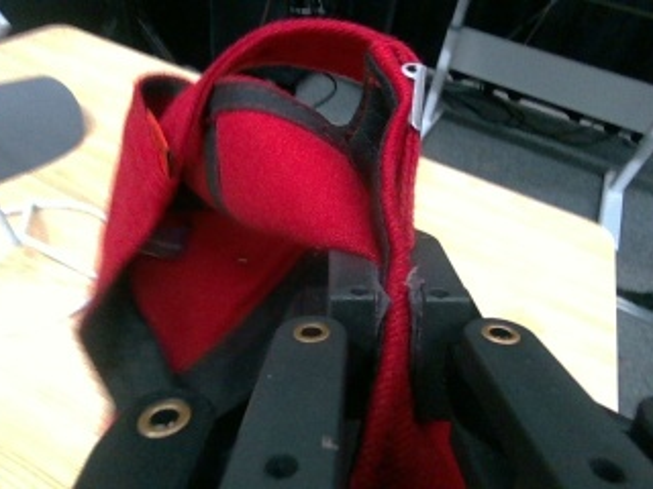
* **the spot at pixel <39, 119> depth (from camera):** 44.9 cm
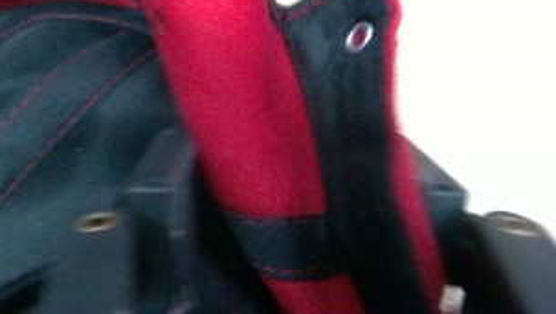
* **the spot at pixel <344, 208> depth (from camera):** 8.7 cm
